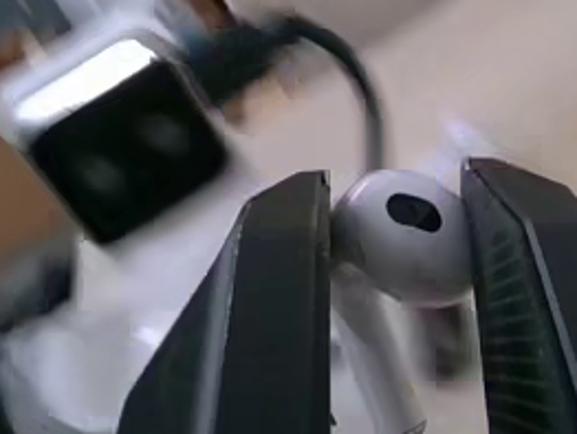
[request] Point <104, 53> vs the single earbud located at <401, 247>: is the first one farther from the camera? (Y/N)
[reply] Y.
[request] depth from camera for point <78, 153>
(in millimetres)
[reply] Depth: 212 millimetres.
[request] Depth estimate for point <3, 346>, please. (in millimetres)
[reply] 332 millimetres or so.
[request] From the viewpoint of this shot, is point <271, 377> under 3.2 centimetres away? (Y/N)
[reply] N.
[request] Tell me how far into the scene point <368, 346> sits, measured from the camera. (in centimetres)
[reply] The depth is 11.6 centimetres.
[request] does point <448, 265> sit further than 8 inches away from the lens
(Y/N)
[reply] N.
